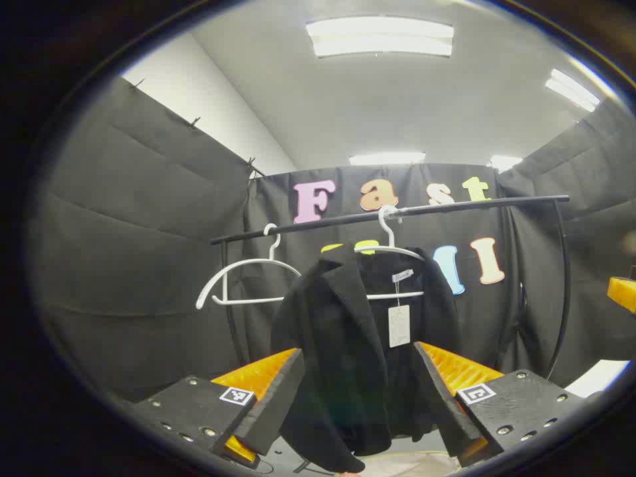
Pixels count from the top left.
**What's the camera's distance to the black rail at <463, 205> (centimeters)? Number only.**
37.8

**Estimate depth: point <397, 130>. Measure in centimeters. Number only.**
232.8

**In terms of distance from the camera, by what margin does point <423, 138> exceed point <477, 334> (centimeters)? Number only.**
159.1

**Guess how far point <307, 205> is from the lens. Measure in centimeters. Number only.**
139.7

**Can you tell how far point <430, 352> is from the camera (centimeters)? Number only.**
11.7

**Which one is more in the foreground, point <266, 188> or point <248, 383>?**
point <248, 383>

